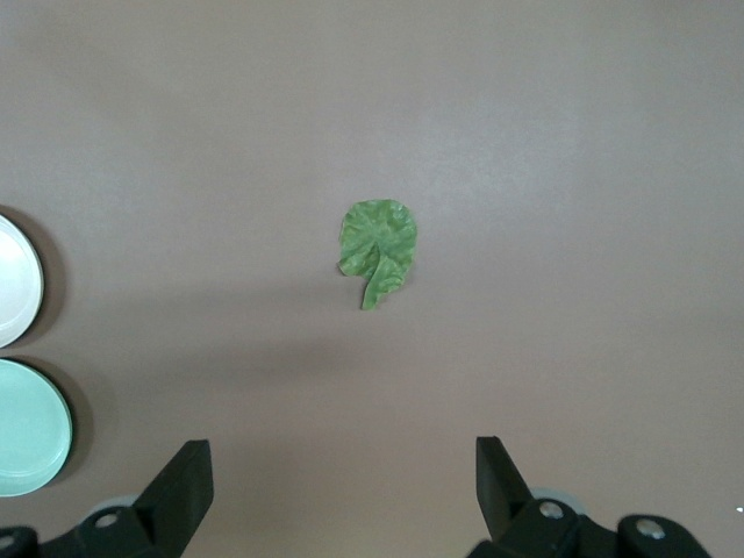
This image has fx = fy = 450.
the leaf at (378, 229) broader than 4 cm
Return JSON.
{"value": true}
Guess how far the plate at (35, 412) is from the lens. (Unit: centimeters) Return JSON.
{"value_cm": 61.6}
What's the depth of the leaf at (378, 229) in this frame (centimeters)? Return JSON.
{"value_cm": 58.4}
